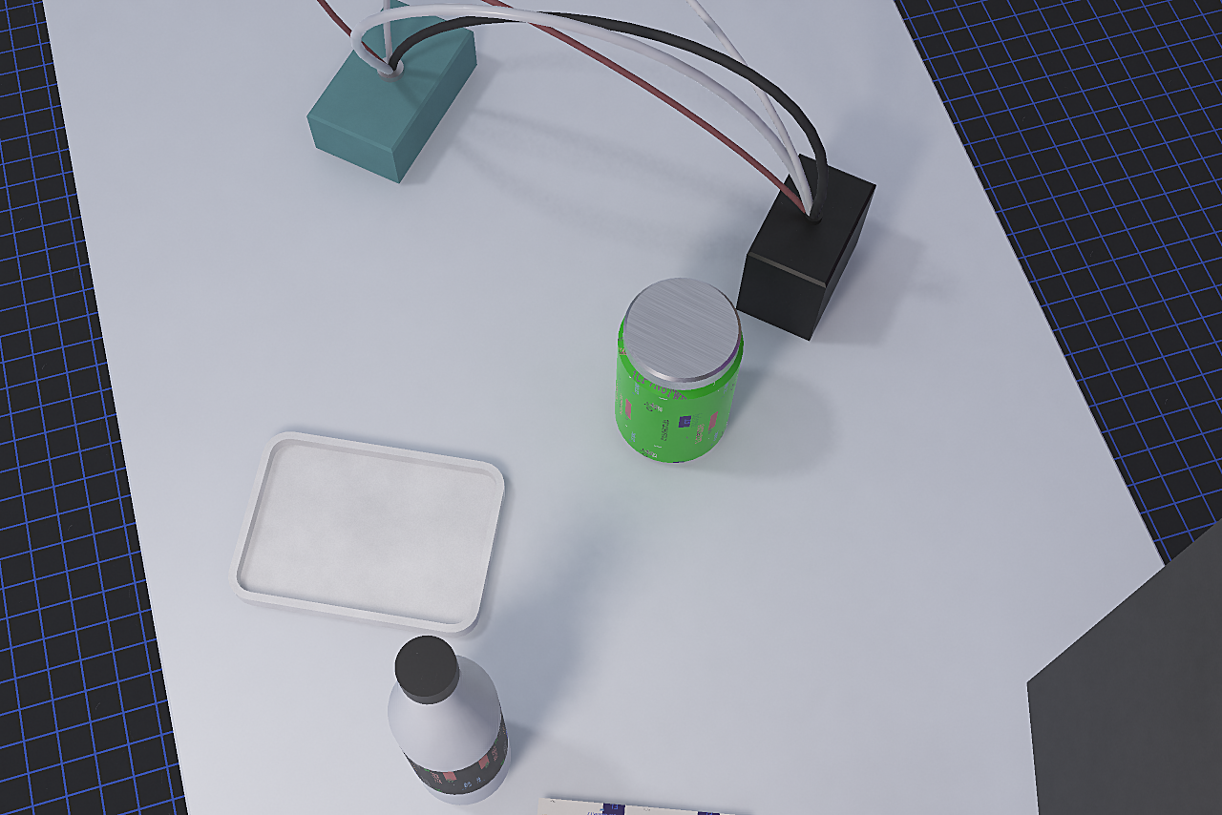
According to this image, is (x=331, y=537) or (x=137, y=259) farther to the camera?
(x=137, y=259)

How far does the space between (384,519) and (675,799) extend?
0.265 metres

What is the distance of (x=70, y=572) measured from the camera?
1.809m

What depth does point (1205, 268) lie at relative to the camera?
2.015 meters

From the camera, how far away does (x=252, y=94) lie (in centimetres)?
110.6

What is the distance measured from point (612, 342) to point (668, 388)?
14.9 cm

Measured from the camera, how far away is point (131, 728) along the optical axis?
5.675ft

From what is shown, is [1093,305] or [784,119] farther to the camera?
[1093,305]

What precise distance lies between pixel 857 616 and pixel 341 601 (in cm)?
33.8

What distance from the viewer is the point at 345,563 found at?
0.950m

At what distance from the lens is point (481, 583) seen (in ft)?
3.066

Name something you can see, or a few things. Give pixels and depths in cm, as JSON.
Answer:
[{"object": "bottle", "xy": [449, 721], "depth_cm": 73.7}, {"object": "tray", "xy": [368, 534], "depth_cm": 95.8}]

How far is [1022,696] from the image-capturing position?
0.923m

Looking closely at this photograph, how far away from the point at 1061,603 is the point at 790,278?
28.0 cm

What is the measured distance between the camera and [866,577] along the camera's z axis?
95.4 cm

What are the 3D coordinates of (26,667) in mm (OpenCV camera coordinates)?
(-715, 318, 1758)

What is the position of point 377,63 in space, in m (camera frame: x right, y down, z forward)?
(-0.164, -0.243, 1.013)

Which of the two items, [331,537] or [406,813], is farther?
[331,537]
